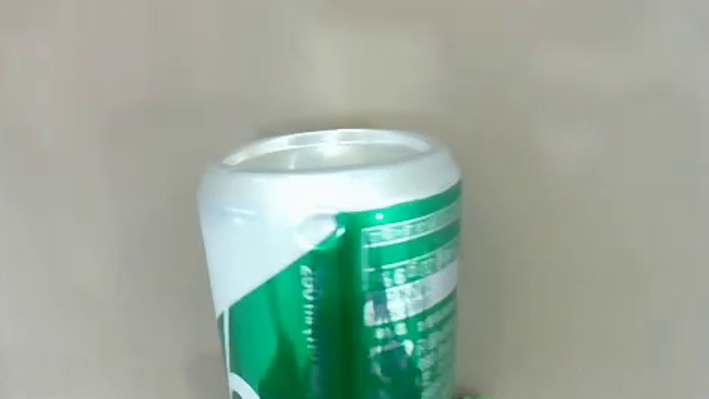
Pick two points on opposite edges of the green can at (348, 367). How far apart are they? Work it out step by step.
Real size ≈ 4.6 cm
Edge pixels: (227, 367), (454, 367)
Apparent size = 454 − 227 = 227 px
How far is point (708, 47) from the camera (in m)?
0.094
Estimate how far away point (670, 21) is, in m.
0.095
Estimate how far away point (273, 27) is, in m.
0.121
